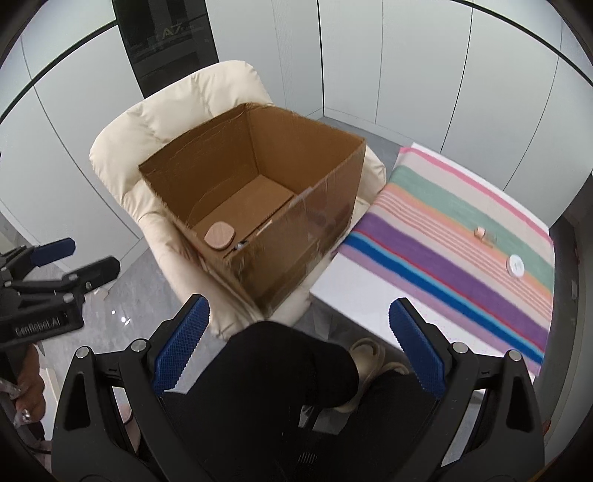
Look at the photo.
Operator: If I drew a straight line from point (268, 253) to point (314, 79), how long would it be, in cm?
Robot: 146.0 cm
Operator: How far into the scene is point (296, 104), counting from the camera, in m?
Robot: 1.302 m
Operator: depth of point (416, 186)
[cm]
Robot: 48.5 cm
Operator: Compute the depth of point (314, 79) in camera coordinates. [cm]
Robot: 126.2 cm
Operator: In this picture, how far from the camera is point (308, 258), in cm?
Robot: 38.2 cm
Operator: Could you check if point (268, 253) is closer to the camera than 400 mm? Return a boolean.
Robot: true
